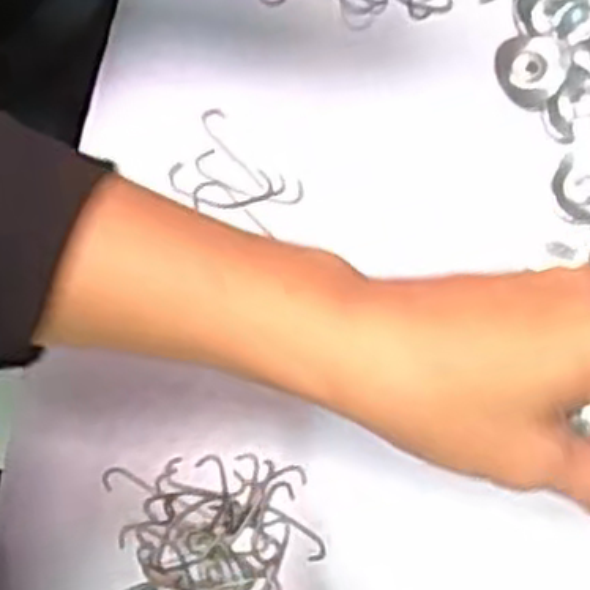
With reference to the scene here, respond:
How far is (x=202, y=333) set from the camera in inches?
11.96

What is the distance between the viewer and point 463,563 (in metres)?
0.45

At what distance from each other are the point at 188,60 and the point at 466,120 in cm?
13.3

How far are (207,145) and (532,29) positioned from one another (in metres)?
0.17

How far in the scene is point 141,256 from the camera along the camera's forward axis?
299 millimetres

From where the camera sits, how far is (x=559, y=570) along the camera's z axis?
447mm

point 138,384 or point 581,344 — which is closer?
point 581,344

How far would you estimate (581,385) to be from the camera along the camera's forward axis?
0.29 metres

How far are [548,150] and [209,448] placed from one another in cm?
20.7

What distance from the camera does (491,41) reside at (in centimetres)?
51.7

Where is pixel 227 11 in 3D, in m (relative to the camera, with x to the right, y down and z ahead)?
(-0.032, -0.136, 0.516)

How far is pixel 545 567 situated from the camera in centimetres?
44.7

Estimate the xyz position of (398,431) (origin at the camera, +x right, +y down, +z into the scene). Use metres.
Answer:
(0.029, 0.039, 0.307)

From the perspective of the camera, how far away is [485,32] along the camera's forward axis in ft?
1.71

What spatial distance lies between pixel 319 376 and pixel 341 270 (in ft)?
0.11

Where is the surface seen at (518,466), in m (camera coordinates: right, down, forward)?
(0.063, 0.048, 0.306)

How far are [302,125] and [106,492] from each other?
187 millimetres

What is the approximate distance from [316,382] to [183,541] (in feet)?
0.56

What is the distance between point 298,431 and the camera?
1.521 ft
